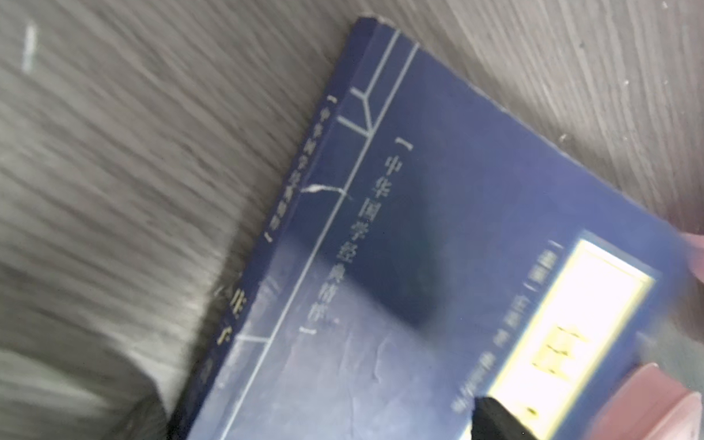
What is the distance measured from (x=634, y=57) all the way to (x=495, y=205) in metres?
0.075

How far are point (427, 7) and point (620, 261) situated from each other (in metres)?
0.085

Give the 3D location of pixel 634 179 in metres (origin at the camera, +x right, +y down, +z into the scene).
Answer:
(0.103, -0.014, 0.155)

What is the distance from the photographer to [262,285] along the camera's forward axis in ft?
0.249

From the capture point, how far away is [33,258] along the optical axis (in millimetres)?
62

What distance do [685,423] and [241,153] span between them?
27.7 centimetres

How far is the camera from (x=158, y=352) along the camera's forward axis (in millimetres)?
82

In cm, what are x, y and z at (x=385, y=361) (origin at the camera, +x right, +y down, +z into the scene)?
(0.7, 3.1, 9.5)

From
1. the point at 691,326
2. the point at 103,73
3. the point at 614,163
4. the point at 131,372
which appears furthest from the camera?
the point at 691,326

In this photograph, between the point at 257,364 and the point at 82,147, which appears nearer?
the point at 82,147

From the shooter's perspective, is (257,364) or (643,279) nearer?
(257,364)

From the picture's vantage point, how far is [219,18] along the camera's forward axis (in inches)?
2.44

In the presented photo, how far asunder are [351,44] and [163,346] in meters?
0.071

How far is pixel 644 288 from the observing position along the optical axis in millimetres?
124

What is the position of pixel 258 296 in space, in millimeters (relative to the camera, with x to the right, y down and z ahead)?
(-19, 14, 76)

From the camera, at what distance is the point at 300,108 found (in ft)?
0.250

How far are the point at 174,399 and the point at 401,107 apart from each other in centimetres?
8.1

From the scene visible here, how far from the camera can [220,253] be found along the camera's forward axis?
8.0 centimetres

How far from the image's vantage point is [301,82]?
7.4cm

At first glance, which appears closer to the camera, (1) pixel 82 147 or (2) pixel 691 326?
(1) pixel 82 147

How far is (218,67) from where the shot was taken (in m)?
0.065

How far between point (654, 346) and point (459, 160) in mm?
235

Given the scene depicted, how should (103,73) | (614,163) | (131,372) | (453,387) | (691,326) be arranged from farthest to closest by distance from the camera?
(691,326) > (614,163) > (453,387) > (131,372) > (103,73)
